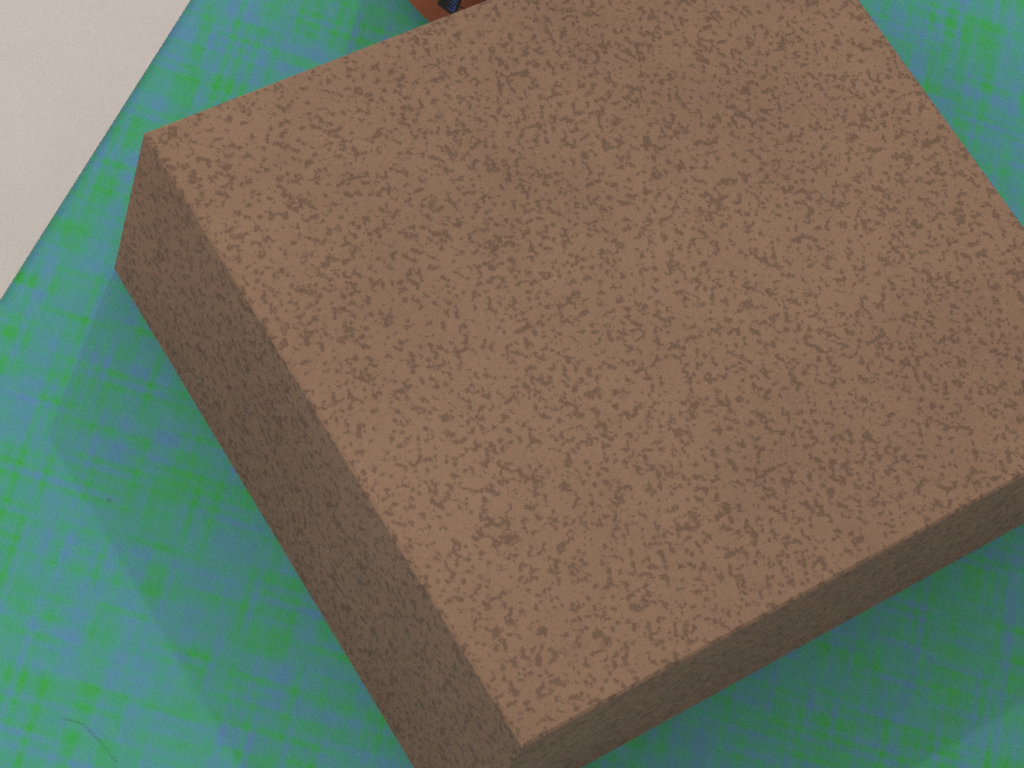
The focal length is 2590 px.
camera-nearest of pixel [713, 143] and pixel [927, 1]:
pixel [713, 143]
camera-nearest of pixel [407, 515] and pixel [941, 104]:
pixel [407, 515]
point-to-point distance pixel [713, 143]–pixel [106, 438] (inches):
7.7
range to pixel [512, 526] (inches):
26.6
